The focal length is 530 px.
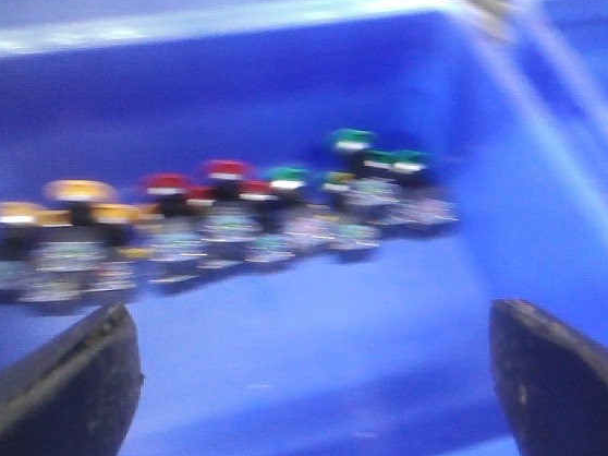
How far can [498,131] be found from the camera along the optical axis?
0.39 m

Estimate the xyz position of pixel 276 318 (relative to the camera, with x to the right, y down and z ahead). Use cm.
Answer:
(-2.2, 7.3, 43.4)

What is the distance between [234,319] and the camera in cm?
43.2

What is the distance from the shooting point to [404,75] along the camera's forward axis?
17.92 inches

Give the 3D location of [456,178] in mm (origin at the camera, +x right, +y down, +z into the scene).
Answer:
(133, -43, 464)

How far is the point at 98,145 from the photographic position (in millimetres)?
434

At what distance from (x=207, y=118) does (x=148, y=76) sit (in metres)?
0.06

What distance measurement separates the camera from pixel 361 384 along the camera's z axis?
41.0 centimetres

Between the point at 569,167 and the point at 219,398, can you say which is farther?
the point at 219,398

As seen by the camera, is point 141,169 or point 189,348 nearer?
point 189,348

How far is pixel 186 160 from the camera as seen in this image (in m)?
0.47

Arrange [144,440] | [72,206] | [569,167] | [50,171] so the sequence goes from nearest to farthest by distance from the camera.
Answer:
[569,167] < [144,440] < [72,206] < [50,171]

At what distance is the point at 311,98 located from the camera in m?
0.45

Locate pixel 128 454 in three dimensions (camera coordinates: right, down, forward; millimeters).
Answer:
(-121, 155, 376)

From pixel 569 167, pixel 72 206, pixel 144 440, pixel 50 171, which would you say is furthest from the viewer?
pixel 50 171

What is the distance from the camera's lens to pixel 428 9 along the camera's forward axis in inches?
16.09

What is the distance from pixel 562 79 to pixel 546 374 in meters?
0.36

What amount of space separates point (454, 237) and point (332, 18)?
21.7 cm

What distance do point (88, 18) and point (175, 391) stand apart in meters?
0.44

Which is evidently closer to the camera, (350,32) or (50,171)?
(350,32)

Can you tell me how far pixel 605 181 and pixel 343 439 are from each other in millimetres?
256

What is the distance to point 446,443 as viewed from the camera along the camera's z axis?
39.0 cm

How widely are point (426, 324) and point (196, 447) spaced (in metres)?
0.20
